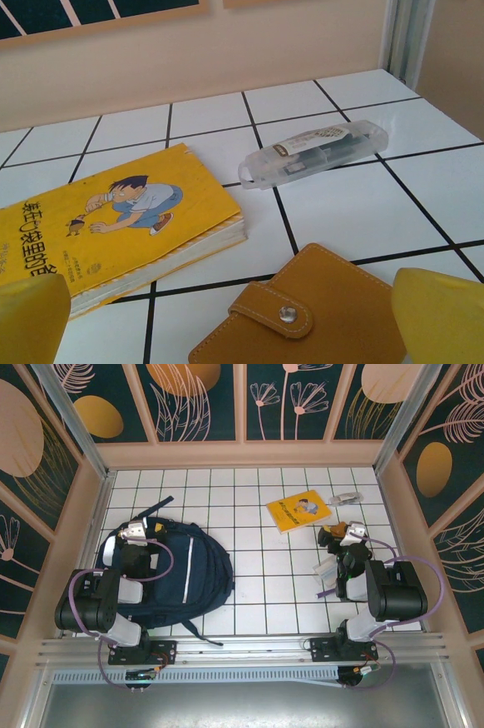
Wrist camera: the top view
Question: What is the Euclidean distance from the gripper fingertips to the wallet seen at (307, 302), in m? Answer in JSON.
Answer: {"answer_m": 0.105}

